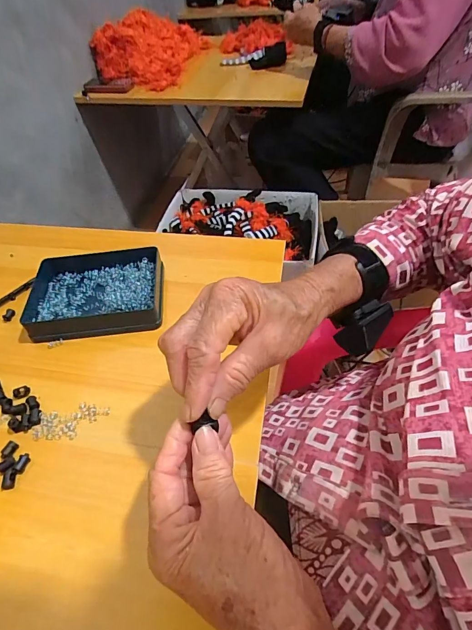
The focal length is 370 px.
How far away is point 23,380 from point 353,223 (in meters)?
0.933

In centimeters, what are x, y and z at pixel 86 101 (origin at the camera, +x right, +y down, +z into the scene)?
(-38.8, -55.1, 91.7)

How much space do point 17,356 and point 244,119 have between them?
1209 millimetres

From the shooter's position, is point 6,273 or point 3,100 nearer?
point 6,273

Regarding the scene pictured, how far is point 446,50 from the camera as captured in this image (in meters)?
0.787

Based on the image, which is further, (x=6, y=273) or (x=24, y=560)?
(x=6, y=273)

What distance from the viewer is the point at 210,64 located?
1.062 m

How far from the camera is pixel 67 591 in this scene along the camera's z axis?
0.253 metres

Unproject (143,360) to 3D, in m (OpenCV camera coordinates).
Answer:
(-0.096, 0.046, 0.374)

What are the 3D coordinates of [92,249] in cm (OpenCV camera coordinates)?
(-20.5, -9.4, 50.8)

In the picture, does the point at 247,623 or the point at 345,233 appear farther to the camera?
the point at 345,233

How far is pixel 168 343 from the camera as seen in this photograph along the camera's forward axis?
234 millimetres

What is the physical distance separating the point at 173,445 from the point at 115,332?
8.02 inches

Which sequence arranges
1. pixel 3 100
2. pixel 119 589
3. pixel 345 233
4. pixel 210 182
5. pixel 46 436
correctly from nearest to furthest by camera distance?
pixel 119 589 → pixel 46 436 → pixel 3 100 → pixel 345 233 → pixel 210 182

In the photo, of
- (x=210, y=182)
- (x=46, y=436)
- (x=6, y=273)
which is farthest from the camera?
(x=210, y=182)

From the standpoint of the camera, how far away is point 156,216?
170.9 centimetres

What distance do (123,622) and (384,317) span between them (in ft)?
1.039

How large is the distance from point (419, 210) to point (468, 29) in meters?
0.702

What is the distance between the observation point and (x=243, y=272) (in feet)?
1.527

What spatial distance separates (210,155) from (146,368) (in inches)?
37.79

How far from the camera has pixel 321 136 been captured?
0.954 metres

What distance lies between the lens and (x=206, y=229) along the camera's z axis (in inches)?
37.99

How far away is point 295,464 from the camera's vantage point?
30.9cm
